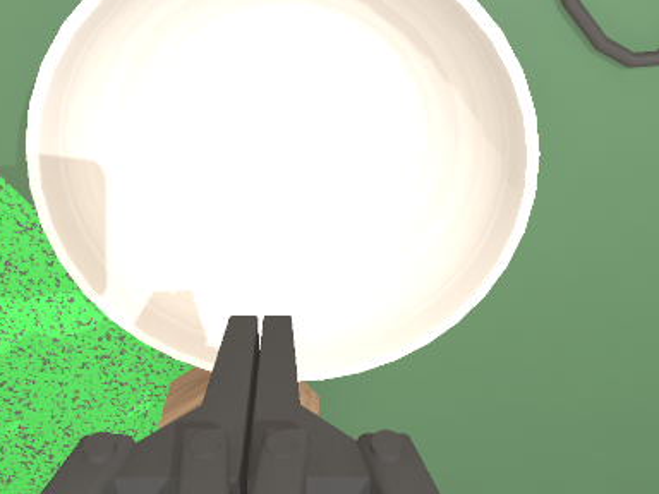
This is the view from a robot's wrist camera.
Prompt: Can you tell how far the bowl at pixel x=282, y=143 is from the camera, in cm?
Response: 20.5

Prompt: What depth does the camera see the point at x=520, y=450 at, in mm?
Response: 287

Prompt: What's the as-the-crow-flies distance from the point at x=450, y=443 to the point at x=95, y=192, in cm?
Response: 18.2

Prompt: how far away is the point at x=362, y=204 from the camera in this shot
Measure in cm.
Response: 21.7

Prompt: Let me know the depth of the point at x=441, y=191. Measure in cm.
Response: 20.2

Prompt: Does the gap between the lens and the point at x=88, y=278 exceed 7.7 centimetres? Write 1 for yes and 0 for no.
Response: 1

